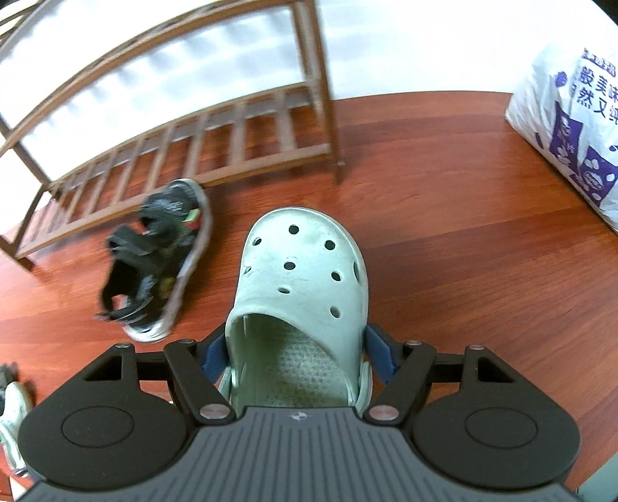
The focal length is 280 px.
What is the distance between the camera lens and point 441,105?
1.487 feet

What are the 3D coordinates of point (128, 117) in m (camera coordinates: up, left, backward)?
(0.282, 0.348, -0.451)

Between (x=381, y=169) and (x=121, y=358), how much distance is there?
0.385 m

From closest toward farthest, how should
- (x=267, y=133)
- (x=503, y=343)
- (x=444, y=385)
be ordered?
(x=444, y=385)
(x=503, y=343)
(x=267, y=133)

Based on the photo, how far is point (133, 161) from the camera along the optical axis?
1.429 ft

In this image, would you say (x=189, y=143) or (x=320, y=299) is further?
(x=189, y=143)

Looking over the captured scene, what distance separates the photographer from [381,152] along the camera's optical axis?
40.1 cm

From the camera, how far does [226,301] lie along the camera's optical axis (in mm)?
315

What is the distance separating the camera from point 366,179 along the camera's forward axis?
1.233ft

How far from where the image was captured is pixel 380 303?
0.284 meters

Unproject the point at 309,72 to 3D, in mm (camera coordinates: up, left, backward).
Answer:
(320, -13, -423)

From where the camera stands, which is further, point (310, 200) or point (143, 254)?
point (310, 200)

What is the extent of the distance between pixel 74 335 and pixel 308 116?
540 mm

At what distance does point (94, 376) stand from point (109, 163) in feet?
1.825

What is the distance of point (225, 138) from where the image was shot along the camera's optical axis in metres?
0.487

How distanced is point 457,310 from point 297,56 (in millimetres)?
469

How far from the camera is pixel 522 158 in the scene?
0.356 meters

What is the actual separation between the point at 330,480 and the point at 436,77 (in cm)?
64.3

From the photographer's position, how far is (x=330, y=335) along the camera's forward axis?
0.367 ft

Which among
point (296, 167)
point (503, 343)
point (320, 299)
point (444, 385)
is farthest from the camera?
point (296, 167)

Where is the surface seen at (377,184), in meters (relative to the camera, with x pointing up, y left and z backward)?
(0.097, -0.102, -0.368)

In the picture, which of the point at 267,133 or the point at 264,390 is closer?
the point at 264,390

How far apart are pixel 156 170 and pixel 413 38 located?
0.511 metres
